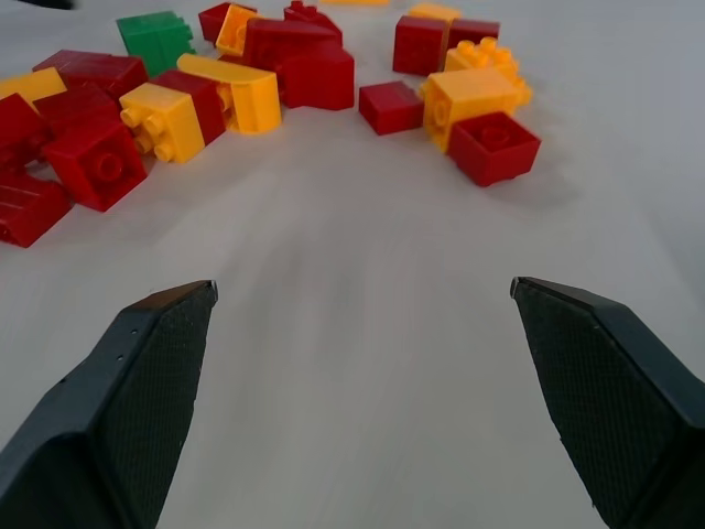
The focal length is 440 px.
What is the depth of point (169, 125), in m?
0.205
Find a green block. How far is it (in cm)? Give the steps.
Position in the image: (158, 38)
Opposite edges: (128, 51), (188, 26)
Apparent size = sqrt((188 - 128)^2 + (51 - 26)^2) = 65 px
Physical size: about 4.0 cm
Distance = focal length * physical size / apparent size = 440 * 4.0 / 65 = 27.1 cm
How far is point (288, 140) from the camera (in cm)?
24.2
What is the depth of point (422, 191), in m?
0.211
